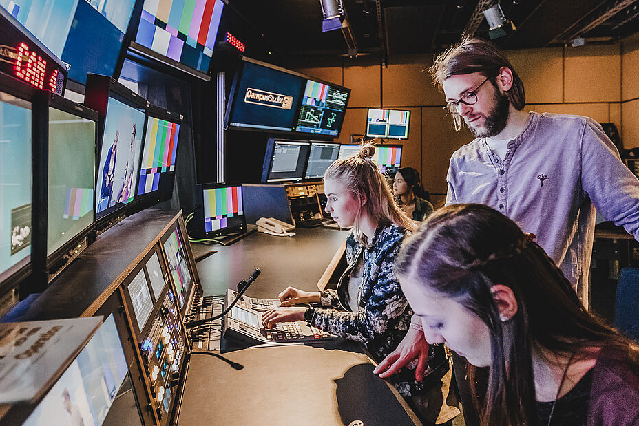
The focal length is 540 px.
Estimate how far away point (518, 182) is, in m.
1.537
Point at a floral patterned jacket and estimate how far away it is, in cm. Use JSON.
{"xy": [377, 309], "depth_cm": 153.7}
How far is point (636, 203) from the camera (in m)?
1.347
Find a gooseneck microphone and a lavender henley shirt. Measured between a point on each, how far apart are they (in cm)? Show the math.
Gooseneck microphone: at (239, 294), depth ≈ 166.9 cm
Lavender henley shirt: at (568, 192), depth ≈ 147.6 cm
Offset in the image plane ≈ 97.4 cm
Depth offset = 166.9 - 147.6 = 19.3 cm
Total distance = sqrt(offset in the image plane^2 + depth offset^2) = sqrt(97.4^2 + 19.3^2) = 99.3 cm
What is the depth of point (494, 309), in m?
0.920
